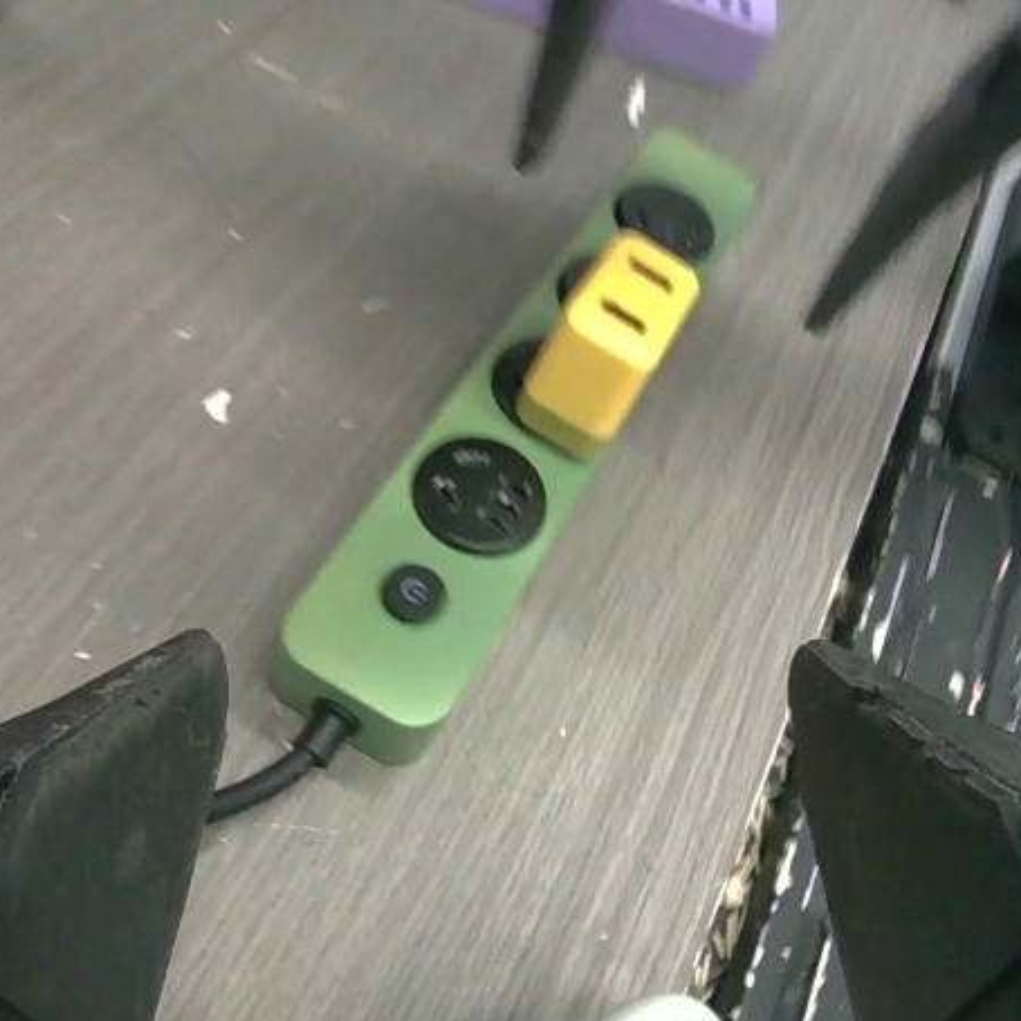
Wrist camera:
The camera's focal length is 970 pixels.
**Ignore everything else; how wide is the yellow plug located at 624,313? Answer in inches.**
1 in

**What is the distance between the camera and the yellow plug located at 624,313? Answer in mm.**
239 mm

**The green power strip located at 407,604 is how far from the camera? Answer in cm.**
24 cm

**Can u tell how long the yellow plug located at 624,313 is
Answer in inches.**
2 in

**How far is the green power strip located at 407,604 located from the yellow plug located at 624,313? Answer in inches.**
4 in

